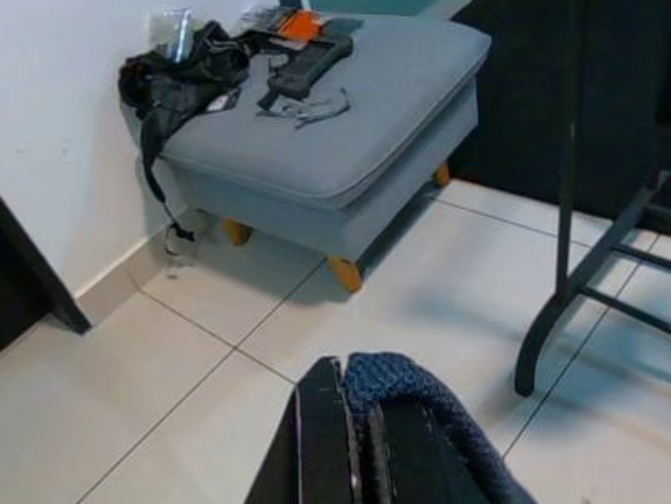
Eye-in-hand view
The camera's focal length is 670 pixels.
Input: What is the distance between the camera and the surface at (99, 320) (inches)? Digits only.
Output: 55.3
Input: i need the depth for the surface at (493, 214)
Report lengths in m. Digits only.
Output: 1.359
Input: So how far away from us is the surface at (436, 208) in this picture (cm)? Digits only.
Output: 141.2
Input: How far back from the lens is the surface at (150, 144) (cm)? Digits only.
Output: 122.0
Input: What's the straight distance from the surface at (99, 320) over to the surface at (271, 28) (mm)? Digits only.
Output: 705
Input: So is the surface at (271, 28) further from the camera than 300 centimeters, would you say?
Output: No.
